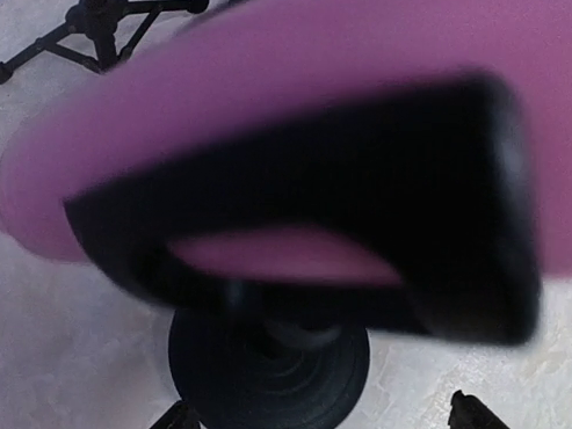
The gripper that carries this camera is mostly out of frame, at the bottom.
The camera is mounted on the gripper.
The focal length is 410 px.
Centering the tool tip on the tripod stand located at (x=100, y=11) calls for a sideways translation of 5.2 inches to the left.
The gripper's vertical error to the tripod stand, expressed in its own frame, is 4.4 inches up.
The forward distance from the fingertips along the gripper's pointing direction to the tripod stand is 6.8 inches.
